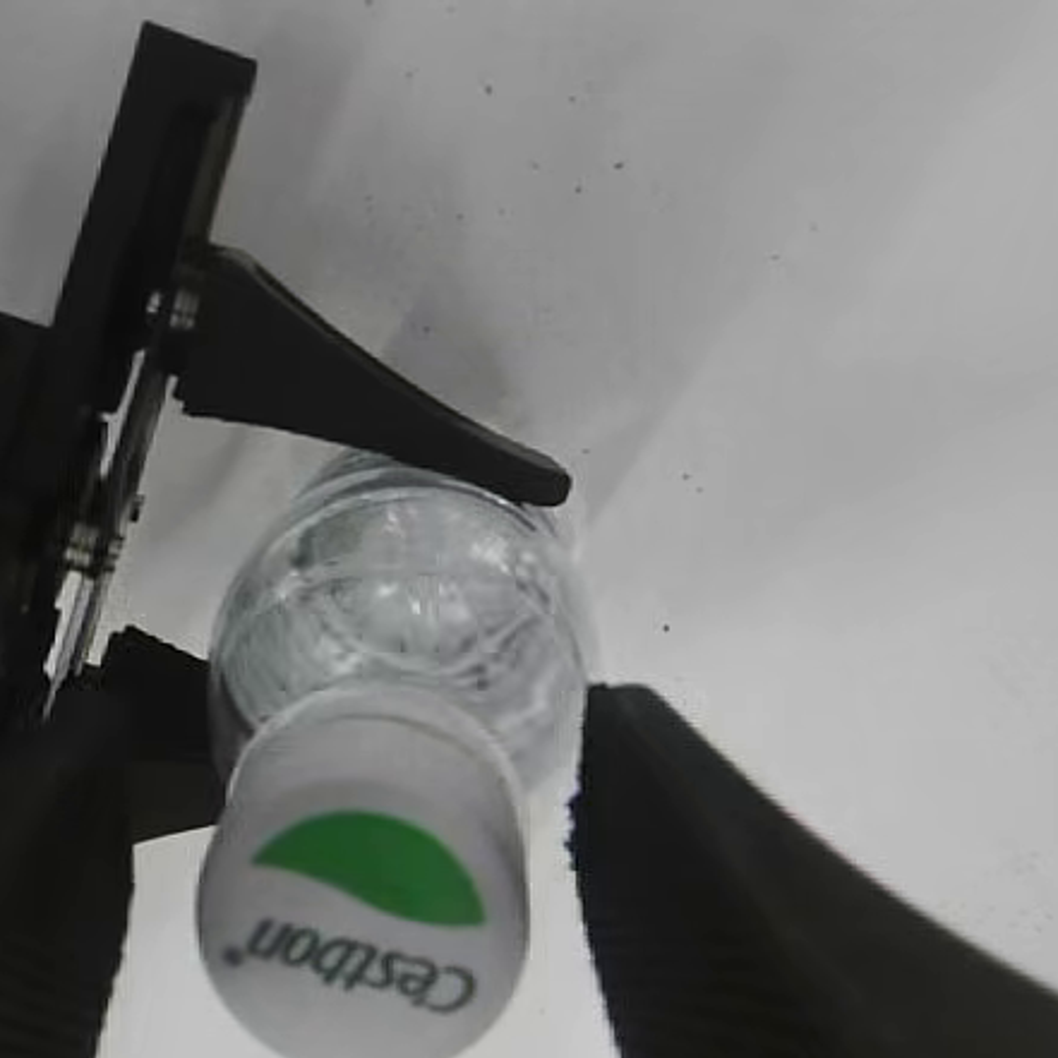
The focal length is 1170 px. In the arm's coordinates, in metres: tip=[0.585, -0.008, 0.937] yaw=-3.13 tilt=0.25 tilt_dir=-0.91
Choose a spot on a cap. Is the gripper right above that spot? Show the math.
Cap: at (356, 891)
Going straight down, the gripper lands at: (356, 779)
Error right in the image ≈ 0.002 m
Error up in the image ≈ -0.002 m
Image right, in the arm's axes = (cos(yaw), sin(yaw)) = (cos(-3.13), sin(-3.13)) = (-1.000, -0.012)
Image up, in the arm's axes = (-sin(yaw), cos(yaw)) = (0.012, -1.000)
Move = error right × image right + error up × image up = 0.002 × (-1.000, -0.012) + (-0.002) × (0.012, -1.000) = (-0.002, 0.002) m
New position = tip + move = (0.585, -0.008) + (-0.002, 0.002) = (0.583, -0.006) m
Distance to move = √((-0.002)² + 0.002²) = 0.003 m
Lined up (within 0.02 m)? 0.003 < 0.02, so yes
